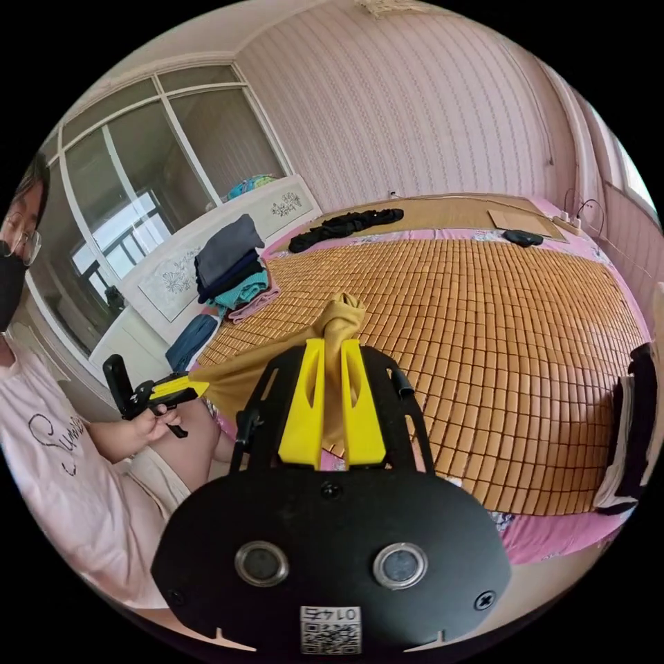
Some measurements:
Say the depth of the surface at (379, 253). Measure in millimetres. 645 mm
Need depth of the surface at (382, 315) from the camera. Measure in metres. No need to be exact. 0.43 m
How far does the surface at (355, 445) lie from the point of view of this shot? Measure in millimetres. 61 mm
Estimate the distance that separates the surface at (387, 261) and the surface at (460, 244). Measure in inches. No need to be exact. 10 in
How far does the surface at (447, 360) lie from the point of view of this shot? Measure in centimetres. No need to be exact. 30 cm
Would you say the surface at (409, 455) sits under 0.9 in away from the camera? No
